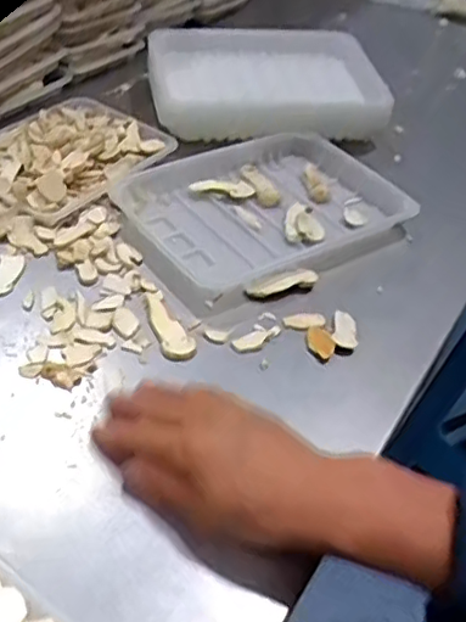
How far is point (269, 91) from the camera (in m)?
0.69
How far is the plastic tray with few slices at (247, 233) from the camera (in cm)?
59.2
